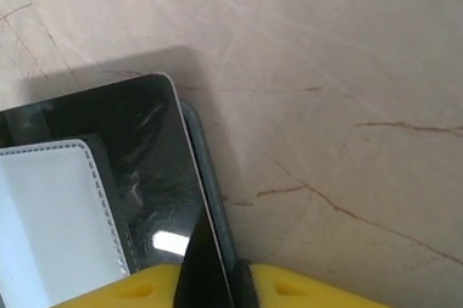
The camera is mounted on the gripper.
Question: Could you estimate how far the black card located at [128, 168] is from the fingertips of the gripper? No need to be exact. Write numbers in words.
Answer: twenty-nine millimetres

